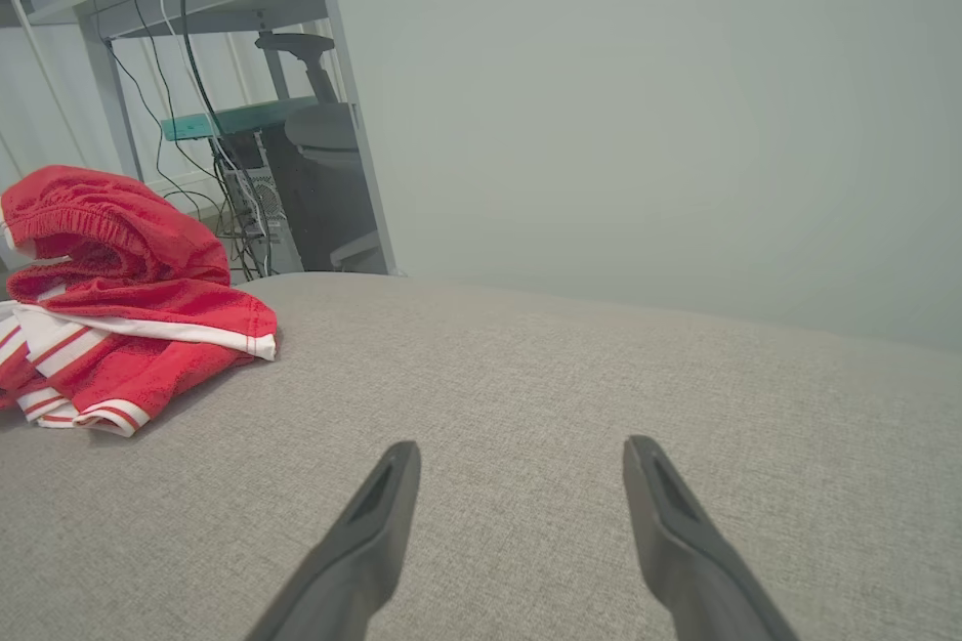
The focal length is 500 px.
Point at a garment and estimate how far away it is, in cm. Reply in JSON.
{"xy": [103, 308], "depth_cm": 33.0}
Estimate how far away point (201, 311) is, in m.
0.360
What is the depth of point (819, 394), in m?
0.270
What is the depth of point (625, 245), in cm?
64.1
